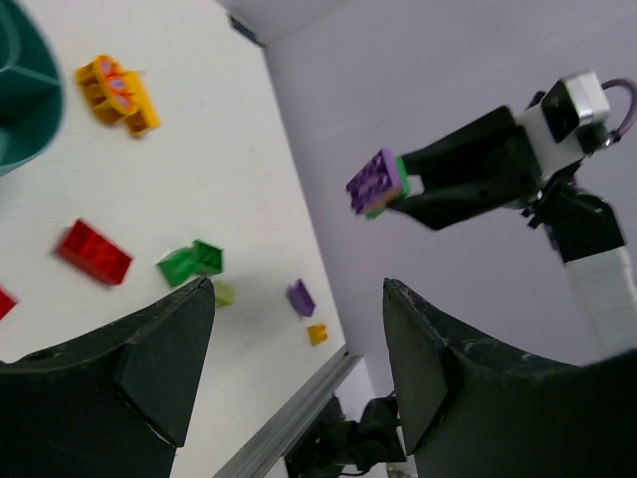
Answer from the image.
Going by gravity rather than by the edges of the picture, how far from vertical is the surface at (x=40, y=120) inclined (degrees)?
Roughly 4°.
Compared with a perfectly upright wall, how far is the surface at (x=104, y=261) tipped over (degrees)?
Roughly 82°.
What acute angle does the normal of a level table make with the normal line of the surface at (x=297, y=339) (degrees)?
Roughly 0°.
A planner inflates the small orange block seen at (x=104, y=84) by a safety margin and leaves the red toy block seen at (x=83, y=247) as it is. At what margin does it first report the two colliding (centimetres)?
Roughly 12.8cm.
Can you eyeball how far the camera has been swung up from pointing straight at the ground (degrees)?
Roughly 67°.
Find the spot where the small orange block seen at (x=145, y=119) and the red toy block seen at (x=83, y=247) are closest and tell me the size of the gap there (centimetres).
Roughly 14.2cm.
